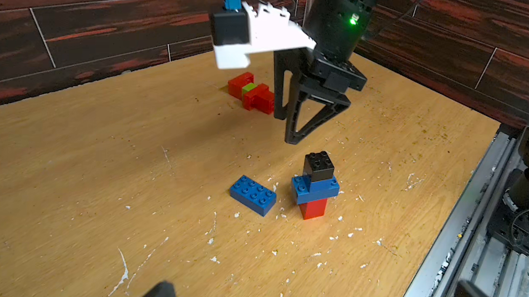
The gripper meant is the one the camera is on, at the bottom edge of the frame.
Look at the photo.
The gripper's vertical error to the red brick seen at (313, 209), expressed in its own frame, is 0.19 m down.
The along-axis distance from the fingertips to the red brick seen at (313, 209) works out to 0.26 m.
